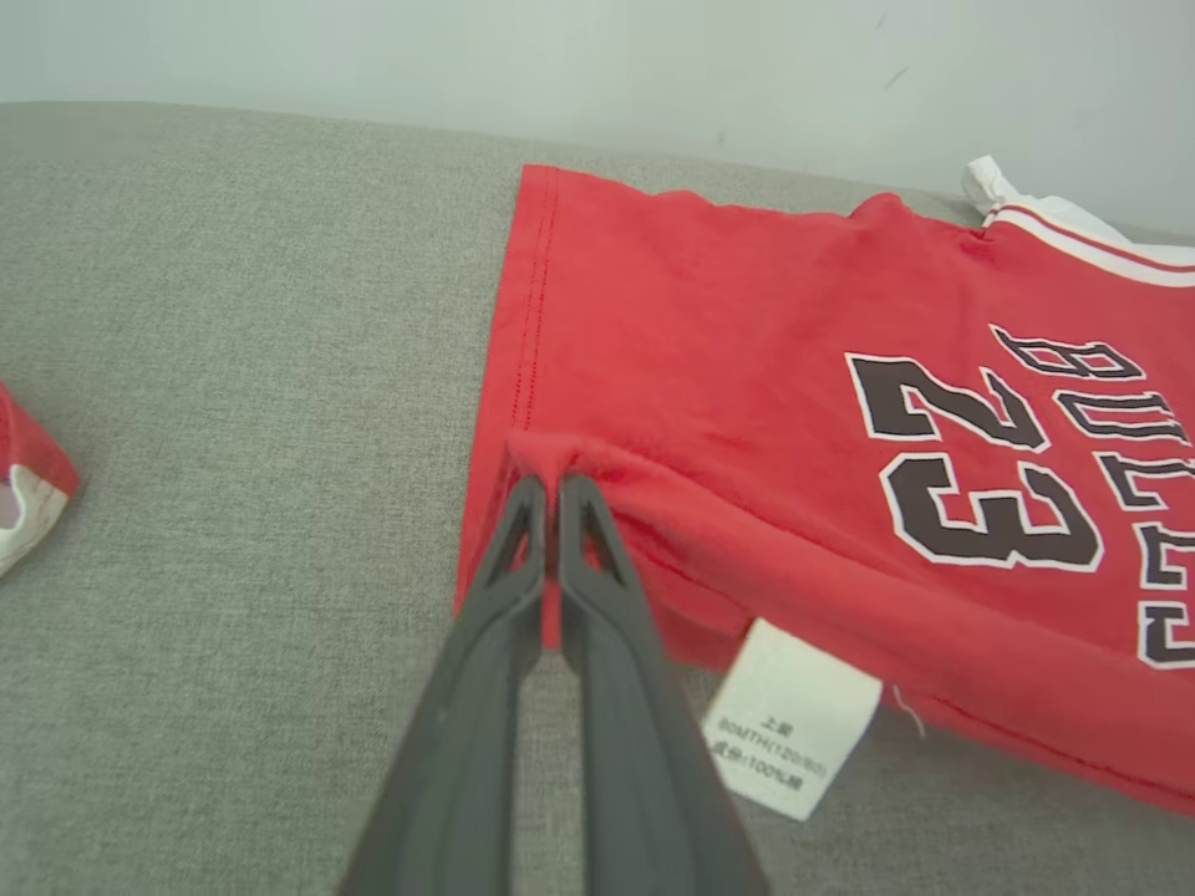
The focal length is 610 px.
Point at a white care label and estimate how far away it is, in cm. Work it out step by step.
Location: (783, 722)
Edges: (744, 797), (822, 652)
Apparent span = √((822 - 744)² + (797 - 652)²) = 165 px
True span ≈ 3.0 cm
Depth = focal length × true span / apparent span = 610 × 3.0 / 165 = 11.1 cm
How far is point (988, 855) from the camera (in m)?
0.151
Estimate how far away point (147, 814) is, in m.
0.136
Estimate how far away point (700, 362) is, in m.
0.220
